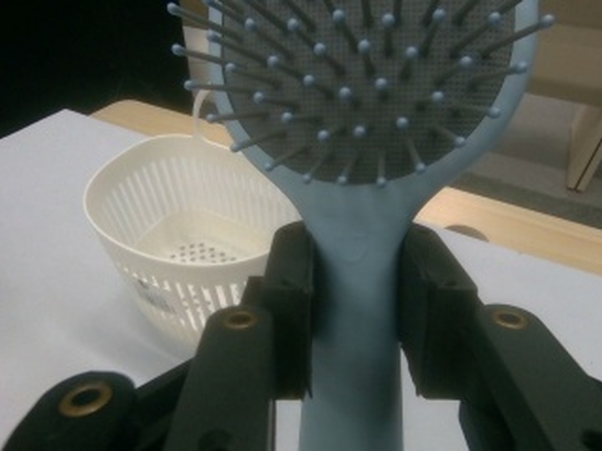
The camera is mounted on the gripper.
Question: Check which of the spot at [38, 188] and the spot at [407, 256] is farther from the camera.
Answer: Farther: the spot at [38, 188]

Question: Is the spot at [121, 252] further away from the camera than the spot at [68, 324]?
Answer: No.

Question: Can you estimate how far the spot at [390, 275] is from the spot at [38, 188]?
Answer: Around 0.468 m, point to point.

